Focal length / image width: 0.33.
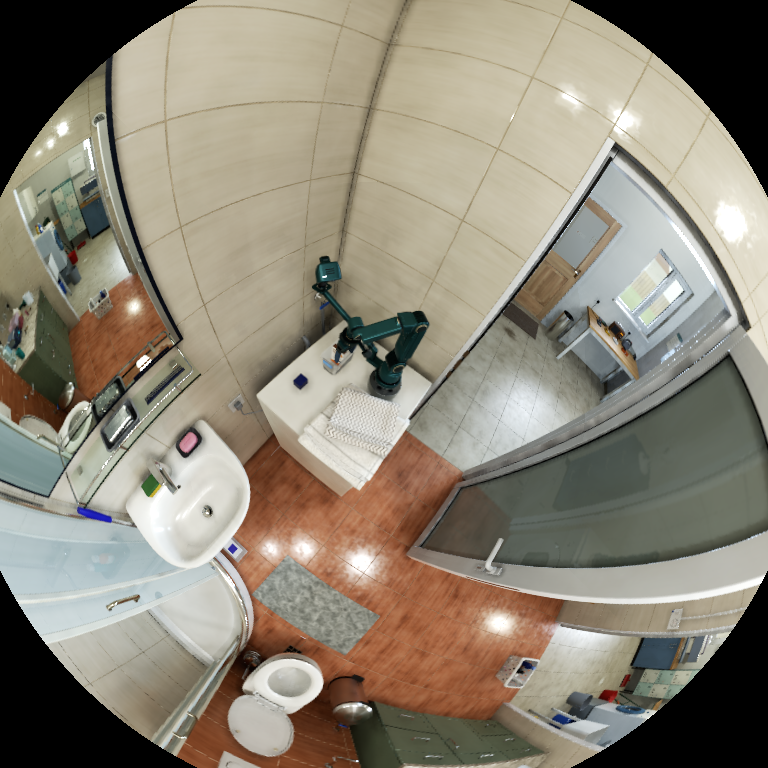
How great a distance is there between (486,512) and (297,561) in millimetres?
1235

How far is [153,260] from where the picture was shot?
37.1cm

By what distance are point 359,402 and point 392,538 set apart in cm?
116.5

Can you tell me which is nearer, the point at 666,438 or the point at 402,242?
the point at 666,438

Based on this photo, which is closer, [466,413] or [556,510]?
[556,510]

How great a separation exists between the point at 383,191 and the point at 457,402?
188.4 centimetres

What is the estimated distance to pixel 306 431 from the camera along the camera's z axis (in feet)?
3.10

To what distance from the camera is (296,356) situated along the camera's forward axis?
1.36m

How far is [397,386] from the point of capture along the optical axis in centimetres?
113.2

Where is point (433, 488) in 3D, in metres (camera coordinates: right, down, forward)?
(0.379, 0.800, 1.834)

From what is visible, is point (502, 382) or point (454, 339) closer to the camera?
point (454, 339)

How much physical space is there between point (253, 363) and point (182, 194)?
2.595 feet

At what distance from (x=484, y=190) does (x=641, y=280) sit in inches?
211.12

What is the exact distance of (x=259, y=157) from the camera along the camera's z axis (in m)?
0.41

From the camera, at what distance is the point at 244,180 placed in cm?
43.4

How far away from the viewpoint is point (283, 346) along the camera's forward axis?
3.855ft

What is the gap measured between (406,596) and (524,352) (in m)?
2.92

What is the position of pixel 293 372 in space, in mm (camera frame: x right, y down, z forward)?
(-401, -51, 1093)

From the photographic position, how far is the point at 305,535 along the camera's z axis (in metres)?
1.46

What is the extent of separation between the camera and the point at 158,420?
65.5 centimetres

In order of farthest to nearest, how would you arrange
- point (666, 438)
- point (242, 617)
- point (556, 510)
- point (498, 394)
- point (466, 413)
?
point (498, 394), point (466, 413), point (242, 617), point (556, 510), point (666, 438)

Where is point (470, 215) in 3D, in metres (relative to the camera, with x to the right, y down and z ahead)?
(0.264, -0.515, 0.638)

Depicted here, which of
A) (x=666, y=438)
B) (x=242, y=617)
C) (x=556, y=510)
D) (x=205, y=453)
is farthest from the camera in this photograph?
(x=242, y=617)
